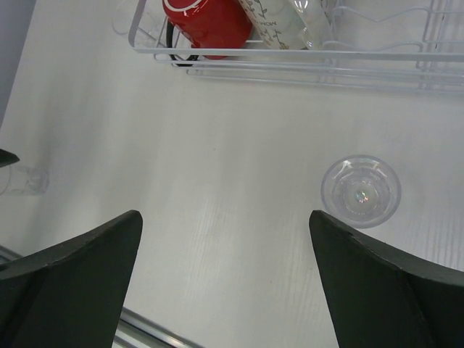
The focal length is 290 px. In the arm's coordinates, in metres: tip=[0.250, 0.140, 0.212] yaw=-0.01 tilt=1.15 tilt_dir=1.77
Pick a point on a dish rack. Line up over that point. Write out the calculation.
Dish rack: at (396, 45)
Going straight down, the gripper lands at: (301, 230)
Offset right in the image ≈ 0.118 m
Offset up in the image ≈ 0.196 m
Image right, in the arm's axes = (cos(yaw), sin(yaw)) = (cos(-0.01), sin(-0.01)) = (1.000, -0.010)
Image up, in the arm's axes = (-sin(yaw), cos(yaw)) = (0.010, 1.000)
Move = offset right * image right + offset up * image up = 0.118 * (1.000, -0.010) + 0.196 * (0.010, 1.000) = (0.120, 0.195) m
Goal = tip + move = (0.250, 0.140) + (0.120, 0.195) = (0.370, 0.335) m
Length of the move = sqrt(0.120^2 + 0.195^2) = 0.229 m
Already lined up (within 0.02 m)? 0.229 >= 0.02, so no
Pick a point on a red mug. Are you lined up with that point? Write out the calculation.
Red mug: at (212, 23)
Going straight down, the gripper lands at: (301, 230)
Offset right in the image ≈ -0.072 m
Offset up in the image ≈ 0.233 m
Image right, in the arm's axes = (cos(yaw), sin(yaw)) = (cos(-0.01), sin(-0.01)) = (1.000, -0.010)
Image up, in the arm's axes = (-sin(yaw), cos(yaw)) = (0.010, 1.000)
Move = offset right * image right + offset up * image up = -0.072 * (1.000, -0.010) + 0.233 * (0.010, 1.000) = (-0.070, 0.234) m
Goal = tip + move = (0.250, 0.140) + (-0.070, 0.234) = (0.180, 0.374) m
Length of the move = sqrt((-0.070)^2 + 0.234^2) = 0.244 m
Lined up (within 0.02 m)? 0.244 >= 0.02, so no
